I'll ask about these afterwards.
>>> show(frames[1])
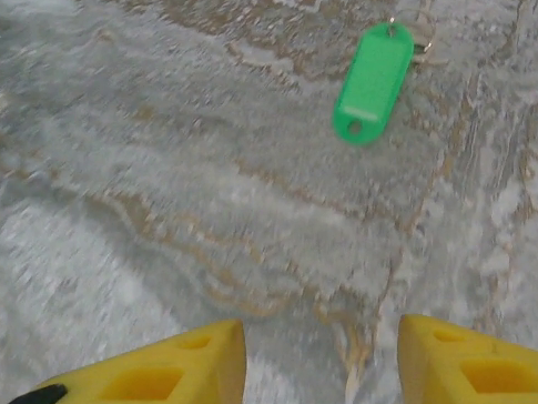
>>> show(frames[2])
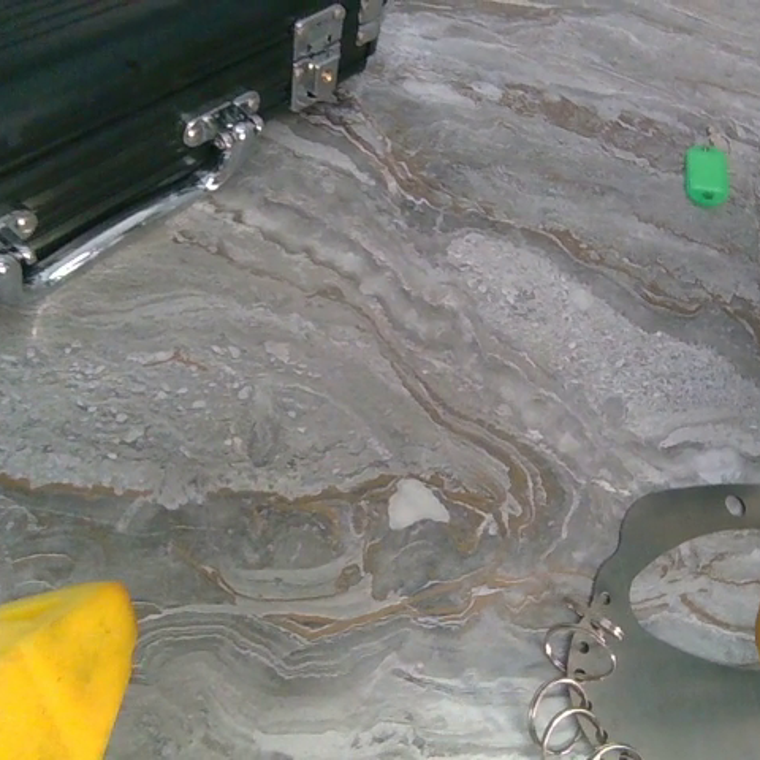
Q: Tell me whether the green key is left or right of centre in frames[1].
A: right
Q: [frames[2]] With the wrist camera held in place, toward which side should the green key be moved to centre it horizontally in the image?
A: left
